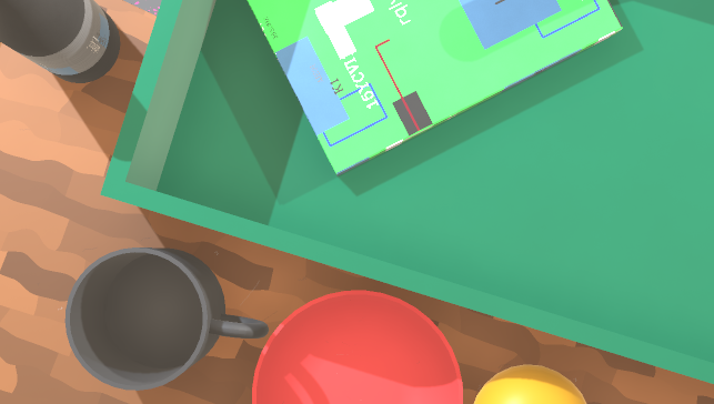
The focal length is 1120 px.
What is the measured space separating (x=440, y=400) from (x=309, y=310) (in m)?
0.12

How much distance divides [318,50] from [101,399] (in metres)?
0.30

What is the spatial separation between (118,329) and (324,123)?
0.21m

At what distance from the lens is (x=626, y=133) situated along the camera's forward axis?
83.4cm

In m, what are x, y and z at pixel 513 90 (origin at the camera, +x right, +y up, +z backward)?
(0.116, 0.083, -0.834)

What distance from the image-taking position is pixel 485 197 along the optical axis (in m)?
0.83

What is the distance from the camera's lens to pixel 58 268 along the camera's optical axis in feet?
2.72

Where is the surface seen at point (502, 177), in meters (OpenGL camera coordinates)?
(0.107, 0.018, -0.832)

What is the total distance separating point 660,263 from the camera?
2.723 feet

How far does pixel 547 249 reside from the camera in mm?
830

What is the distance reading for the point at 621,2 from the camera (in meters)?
0.84

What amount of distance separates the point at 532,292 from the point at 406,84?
17.8 cm

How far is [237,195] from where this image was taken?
0.83 metres

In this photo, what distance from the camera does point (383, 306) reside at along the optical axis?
80.6 centimetres

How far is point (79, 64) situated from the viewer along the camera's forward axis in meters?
0.77

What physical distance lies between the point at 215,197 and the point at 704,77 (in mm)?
373

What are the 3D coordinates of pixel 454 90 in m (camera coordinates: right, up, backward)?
(0.070, 0.080, -0.810)
